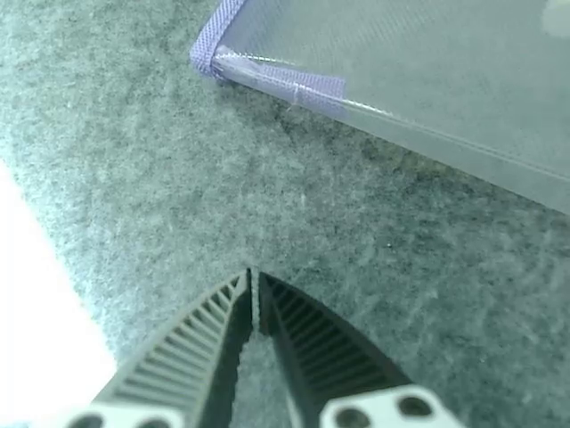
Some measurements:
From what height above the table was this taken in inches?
6.2 inches
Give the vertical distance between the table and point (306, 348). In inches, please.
2.3 inches
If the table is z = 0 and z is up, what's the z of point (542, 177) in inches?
0.0 inches
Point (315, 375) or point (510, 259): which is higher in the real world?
Point (315, 375)
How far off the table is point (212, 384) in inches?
2.7 inches
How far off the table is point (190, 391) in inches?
2.7 inches
